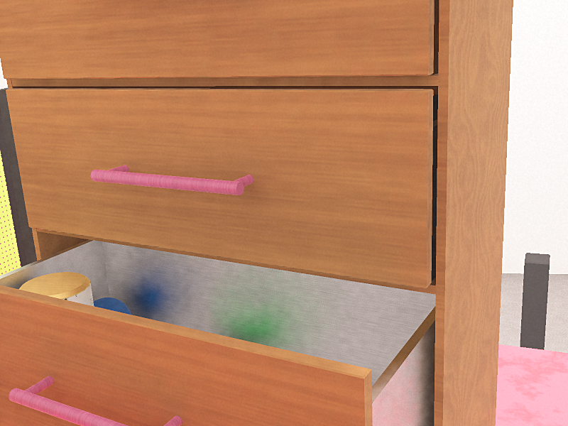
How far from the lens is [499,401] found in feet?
3.035

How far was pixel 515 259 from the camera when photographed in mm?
3506

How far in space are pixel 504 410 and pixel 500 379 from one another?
8.1 centimetres

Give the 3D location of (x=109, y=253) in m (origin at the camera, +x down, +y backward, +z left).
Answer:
(0.049, -0.801, 0.214)

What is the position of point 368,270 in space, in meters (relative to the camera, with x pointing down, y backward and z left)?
(0.046, -0.520, -0.067)

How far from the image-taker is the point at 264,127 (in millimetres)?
532

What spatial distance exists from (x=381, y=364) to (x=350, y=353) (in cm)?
3.4

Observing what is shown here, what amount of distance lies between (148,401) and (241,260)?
15.1cm

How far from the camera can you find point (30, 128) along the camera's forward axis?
0.673m

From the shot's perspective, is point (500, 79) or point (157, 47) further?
point (500, 79)

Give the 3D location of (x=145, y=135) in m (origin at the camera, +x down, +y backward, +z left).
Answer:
(-0.071, -0.598, 0.126)

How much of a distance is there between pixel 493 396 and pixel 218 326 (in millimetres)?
316

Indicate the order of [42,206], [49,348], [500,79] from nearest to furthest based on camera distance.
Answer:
[49,348] < [500,79] < [42,206]

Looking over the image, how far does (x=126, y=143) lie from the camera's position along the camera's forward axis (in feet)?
2.012

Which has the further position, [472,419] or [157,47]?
[472,419]

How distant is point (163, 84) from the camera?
1.926ft

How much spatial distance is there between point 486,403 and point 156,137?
0.438m

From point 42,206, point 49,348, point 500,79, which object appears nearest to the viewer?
point 49,348

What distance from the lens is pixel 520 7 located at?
3150mm

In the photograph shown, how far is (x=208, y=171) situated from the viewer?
0.573 meters

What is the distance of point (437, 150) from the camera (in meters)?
0.477

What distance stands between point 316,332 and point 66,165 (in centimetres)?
30.7
